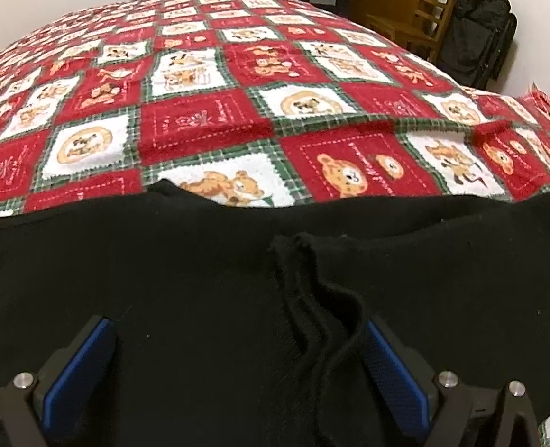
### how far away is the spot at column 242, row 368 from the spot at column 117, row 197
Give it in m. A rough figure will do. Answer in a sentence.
The distance of the spot at column 117, row 197 from the spot at column 242, row 368 is about 0.10 meters.

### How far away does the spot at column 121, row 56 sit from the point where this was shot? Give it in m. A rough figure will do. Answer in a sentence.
The camera sees the spot at column 121, row 56 at a depth of 0.33 meters.

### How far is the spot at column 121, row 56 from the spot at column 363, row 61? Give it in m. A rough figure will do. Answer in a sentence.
The straight-line distance between the spot at column 121, row 56 and the spot at column 363, row 61 is 0.34 meters.

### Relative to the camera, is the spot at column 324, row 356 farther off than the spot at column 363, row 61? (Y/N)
N

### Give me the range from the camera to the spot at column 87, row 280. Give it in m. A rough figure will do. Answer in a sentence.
The distance between the lens and the spot at column 87, row 280 is 0.10 meters.

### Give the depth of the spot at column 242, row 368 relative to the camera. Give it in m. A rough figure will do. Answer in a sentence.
The z-distance from the camera to the spot at column 242, row 368 is 0.09 meters.

